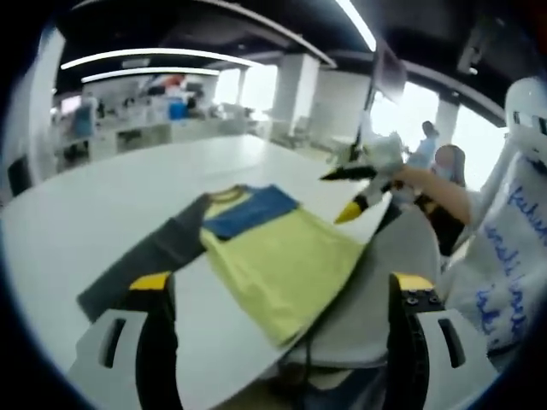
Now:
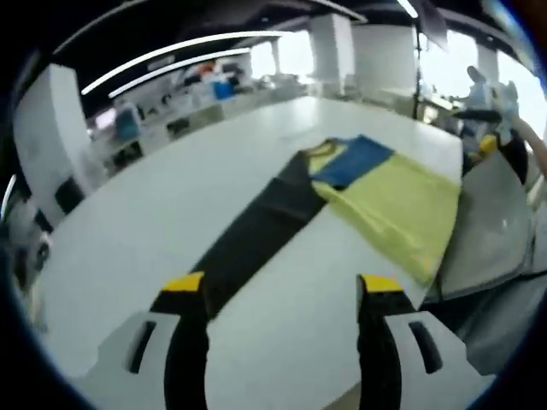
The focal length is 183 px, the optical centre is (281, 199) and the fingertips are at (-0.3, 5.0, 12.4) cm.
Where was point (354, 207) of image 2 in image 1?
[226, 260]
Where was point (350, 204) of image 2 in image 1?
[224, 257]
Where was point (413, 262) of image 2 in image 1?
[269, 321]
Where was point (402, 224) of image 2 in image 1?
[272, 282]
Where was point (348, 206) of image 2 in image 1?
[221, 258]
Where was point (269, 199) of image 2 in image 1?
[161, 236]
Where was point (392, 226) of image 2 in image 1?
[257, 284]
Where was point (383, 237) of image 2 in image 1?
[244, 294]
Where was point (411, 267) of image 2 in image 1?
[267, 326]
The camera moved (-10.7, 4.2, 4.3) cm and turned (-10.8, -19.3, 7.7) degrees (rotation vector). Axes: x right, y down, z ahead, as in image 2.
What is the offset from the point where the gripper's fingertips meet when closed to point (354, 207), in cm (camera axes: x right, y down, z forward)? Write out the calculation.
In image 1: (226, 260)
Lens distortion: too large to triangulate
Estimated depth ≈ 30.6 cm
Right of the camera ≈ 13.0 cm
Down from the camera ≈ 1.3 cm
From the fingertips = (right, down, depth) − fingertips = (13.0, 1.3, 30.6) − (-0.3, 5.0, 12.4) = (13.3, -3.7, 18.2) cm
Between the fingers? no
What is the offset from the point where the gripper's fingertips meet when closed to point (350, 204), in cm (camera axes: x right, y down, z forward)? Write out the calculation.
In image 1: (224, 257)
Lens distortion: too large to triangulate
Estimated depth ≈ 31.0 cm
Right of the camera ≈ 12.5 cm
Down from the camera ≈ 0.8 cm
From the fingertips = (right, down, depth) − fingertips = (12.5, 0.8, 31.0) − (-0.3, 5.0, 12.4) = (12.8, -4.2, 18.6) cm
Between the fingers? no
